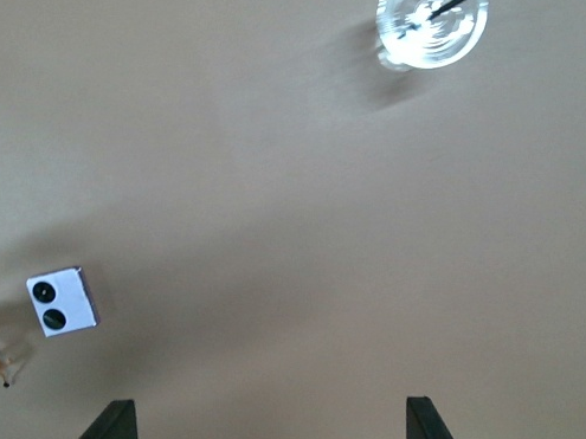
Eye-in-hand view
The phone near [64, 301] — depth? about 24.1 inches
What depth would a depth sensor at the camera report for the surface at [37, 392]? about 25.8 inches
Let me know the depth of the surface at [98, 114]. about 23.1 inches
How far into the scene is the surface at [97, 393], counting from the camera? about 25.7 inches
The surface at [500, 53]: more than 10 inches from the lens or not? yep
So how far away from us is the surface at [559, 186] in this picture? about 22.8 inches
Depth reading at the surface at [335, 320]? about 24.4 inches
depth from camera for the surface at [216, 176] about 23.4 inches
